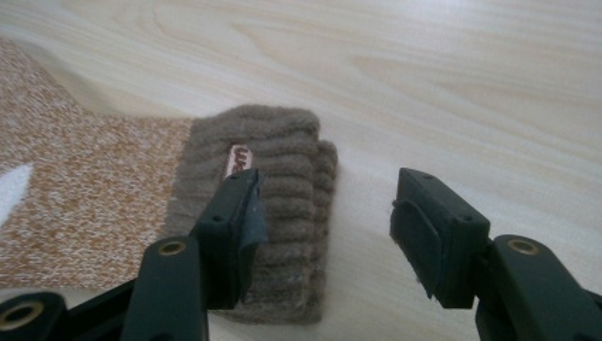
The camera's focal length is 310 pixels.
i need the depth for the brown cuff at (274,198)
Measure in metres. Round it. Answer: 0.12 m
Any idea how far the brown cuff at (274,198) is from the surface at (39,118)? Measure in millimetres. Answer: 163 mm
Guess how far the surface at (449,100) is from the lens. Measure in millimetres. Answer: 161 mm
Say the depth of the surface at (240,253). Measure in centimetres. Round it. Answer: 7 cm
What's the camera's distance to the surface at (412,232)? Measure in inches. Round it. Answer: 3 in
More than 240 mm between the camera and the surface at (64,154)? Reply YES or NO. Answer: NO
